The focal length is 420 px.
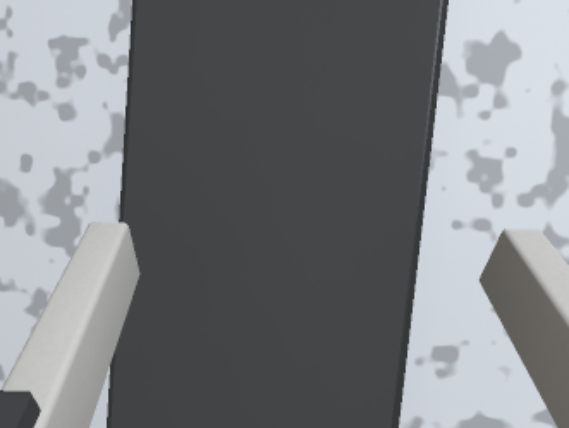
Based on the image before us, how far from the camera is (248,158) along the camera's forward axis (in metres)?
0.092

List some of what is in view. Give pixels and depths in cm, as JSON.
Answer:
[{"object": "phone", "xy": [274, 205], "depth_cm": 9.3}]

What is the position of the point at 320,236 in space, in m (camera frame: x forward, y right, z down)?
(0.093, 0.008, 0.005)

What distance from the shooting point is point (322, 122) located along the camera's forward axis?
90mm

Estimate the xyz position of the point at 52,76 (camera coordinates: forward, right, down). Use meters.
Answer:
(0.103, -0.060, -0.036)

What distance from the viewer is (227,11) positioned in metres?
0.089

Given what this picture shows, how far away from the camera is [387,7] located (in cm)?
8.6

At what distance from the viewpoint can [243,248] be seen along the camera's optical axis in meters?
0.095

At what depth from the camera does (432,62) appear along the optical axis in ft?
0.283

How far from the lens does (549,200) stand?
0.095 m

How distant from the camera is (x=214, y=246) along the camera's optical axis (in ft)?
0.312
